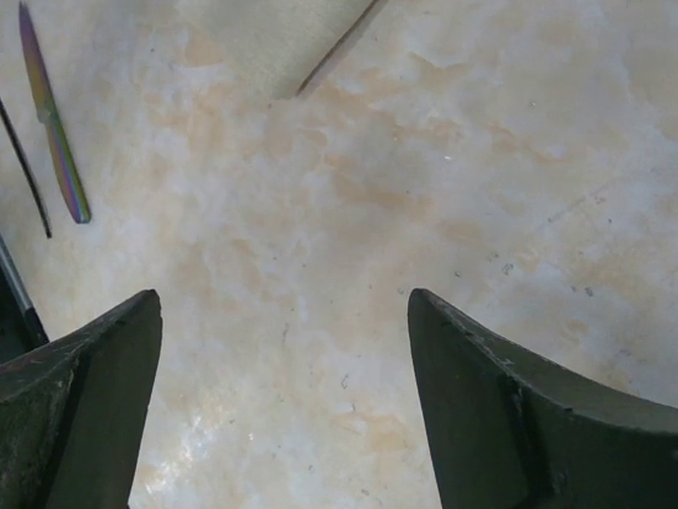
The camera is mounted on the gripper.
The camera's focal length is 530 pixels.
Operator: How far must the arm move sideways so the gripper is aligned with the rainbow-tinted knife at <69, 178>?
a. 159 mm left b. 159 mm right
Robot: a
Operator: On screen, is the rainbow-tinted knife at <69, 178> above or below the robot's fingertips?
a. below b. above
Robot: b
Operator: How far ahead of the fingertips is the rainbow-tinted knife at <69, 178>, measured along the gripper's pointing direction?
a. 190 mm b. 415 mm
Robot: a
